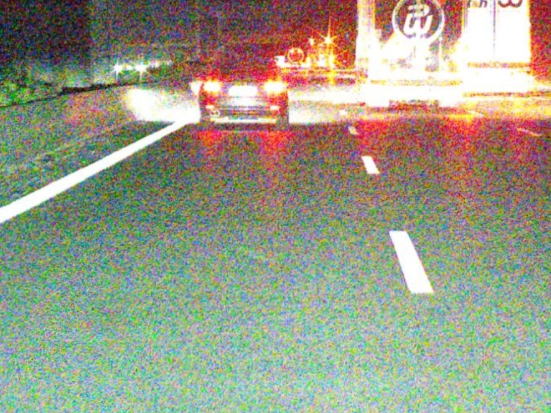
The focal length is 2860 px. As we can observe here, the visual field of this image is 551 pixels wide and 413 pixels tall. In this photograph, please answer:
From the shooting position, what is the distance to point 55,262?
21.1m

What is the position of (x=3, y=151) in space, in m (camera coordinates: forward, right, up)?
(35.17, -3.34, 0.67)

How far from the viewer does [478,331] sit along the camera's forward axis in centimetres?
1594

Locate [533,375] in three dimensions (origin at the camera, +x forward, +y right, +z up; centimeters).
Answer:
(1366, 123, -80)

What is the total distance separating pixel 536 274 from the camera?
65.7ft

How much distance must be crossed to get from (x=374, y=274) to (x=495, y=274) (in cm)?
85

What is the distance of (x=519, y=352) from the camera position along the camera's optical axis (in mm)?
14796

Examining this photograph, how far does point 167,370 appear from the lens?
14.0m

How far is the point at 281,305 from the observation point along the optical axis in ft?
57.7

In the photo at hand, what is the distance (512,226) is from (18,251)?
16.9 ft

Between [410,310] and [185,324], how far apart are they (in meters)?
1.58

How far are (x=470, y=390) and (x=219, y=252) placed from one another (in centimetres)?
892

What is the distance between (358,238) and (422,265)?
325 centimetres

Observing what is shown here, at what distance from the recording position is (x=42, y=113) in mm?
40295

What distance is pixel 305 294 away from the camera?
726 inches

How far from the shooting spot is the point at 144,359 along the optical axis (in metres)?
14.6

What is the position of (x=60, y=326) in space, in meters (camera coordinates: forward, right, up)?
(16.35, -1.22, -0.68)

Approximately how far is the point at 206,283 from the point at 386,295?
1.58 metres

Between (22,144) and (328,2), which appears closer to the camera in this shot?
(22,144)
